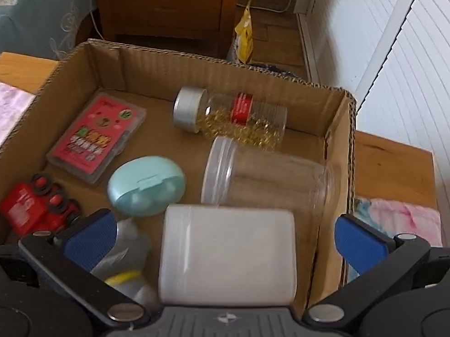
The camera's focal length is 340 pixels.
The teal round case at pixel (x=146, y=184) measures 0.060 m across.
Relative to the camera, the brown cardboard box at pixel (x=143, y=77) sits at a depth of 0.318 m.
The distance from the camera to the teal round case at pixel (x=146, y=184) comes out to 0.247 m.
